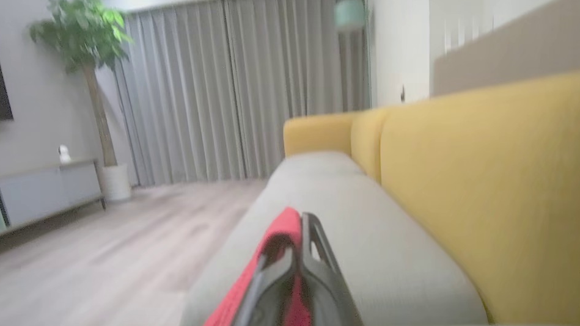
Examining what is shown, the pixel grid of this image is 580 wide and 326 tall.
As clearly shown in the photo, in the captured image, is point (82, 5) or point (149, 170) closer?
point (82, 5)

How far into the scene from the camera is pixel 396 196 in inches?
45.83

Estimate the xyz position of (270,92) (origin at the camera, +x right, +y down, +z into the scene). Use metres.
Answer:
(-0.221, -0.792, 3.574)

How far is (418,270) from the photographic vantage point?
0.536 metres

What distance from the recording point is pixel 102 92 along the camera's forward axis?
3.287 meters

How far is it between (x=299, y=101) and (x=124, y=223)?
2190 millimetres

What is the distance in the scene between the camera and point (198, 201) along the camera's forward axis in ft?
9.086

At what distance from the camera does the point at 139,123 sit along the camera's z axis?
376.6 cm

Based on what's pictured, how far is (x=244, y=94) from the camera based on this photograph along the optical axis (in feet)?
11.841

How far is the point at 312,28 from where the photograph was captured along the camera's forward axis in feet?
11.352

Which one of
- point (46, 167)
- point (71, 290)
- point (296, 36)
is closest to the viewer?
point (71, 290)

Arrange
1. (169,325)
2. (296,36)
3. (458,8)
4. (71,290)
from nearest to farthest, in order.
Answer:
(169,325) < (71,290) < (458,8) < (296,36)

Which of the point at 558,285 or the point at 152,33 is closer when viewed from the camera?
the point at 558,285

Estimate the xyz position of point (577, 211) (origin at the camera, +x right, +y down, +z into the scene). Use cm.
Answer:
(39.8, 6.6, 39.6)

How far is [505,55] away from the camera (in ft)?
3.167

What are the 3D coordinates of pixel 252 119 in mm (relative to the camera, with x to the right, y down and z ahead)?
(-441, -500, 3630)

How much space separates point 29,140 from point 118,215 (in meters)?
0.880

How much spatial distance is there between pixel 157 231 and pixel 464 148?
189.8cm

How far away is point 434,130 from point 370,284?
46.9 centimetres

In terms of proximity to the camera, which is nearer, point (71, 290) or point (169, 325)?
point (169, 325)

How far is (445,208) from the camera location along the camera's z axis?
2.278ft

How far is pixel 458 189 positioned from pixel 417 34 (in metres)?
1.451

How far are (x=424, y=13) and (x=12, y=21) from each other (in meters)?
3.012
